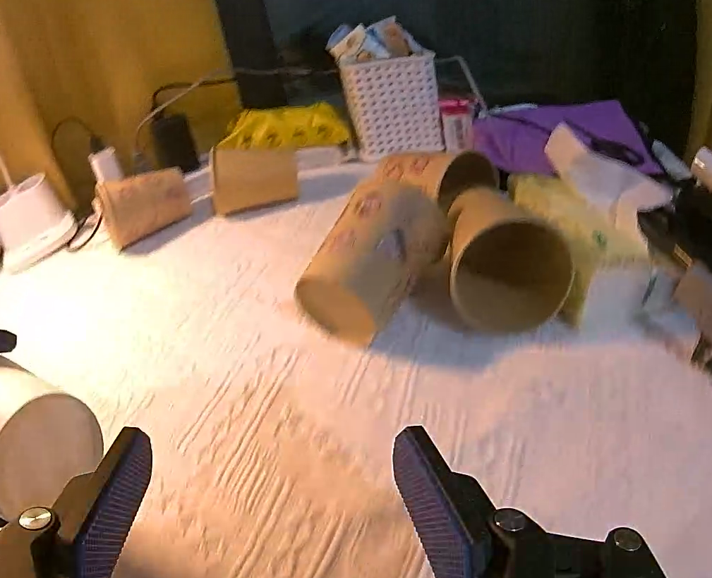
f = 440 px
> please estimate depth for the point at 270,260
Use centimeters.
About 34.3 centimeters
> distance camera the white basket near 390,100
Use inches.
About 17.4 inches
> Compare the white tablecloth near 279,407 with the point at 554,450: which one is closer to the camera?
The point at 554,450
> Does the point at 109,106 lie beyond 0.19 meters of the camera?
Yep
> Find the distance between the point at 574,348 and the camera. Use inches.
About 9.2 inches
